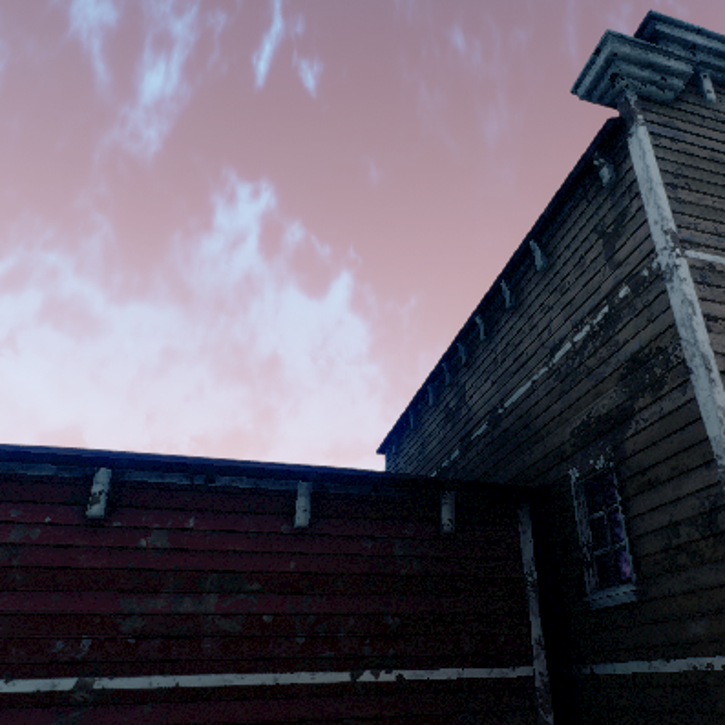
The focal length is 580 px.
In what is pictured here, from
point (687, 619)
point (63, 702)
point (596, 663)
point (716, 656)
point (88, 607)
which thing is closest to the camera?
point (716, 656)

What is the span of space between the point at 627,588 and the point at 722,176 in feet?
16.9

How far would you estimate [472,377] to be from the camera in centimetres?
1129

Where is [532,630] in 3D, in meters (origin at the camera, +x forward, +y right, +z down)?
(6.67, 2.04, 3.21)

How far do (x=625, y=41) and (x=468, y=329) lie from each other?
18.0 feet

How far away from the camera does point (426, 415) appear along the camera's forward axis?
1389 centimetres

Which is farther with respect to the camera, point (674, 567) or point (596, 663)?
point (596, 663)

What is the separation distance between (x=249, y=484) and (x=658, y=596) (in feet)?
14.9

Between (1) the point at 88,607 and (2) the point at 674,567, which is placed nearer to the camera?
(2) the point at 674,567

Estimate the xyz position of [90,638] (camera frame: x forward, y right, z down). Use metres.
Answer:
(5.83, -2.59, 2.68)

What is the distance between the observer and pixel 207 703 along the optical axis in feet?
18.9

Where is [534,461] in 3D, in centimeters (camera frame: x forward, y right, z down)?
(838, 257, 147)

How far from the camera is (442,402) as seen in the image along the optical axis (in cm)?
1282

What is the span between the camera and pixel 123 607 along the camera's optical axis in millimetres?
6007

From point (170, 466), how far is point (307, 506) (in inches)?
61.2

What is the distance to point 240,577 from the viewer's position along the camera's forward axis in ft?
20.9

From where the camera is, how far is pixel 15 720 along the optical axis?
5425mm

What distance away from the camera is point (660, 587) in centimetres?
552

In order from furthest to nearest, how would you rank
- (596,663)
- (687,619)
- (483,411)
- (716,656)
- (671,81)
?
(483,411) > (671,81) > (596,663) > (687,619) > (716,656)

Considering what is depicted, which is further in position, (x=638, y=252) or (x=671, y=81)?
(x=671, y=81)

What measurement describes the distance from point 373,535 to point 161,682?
2561 mm

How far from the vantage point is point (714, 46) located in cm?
784

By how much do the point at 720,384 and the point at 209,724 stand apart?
19.3ft
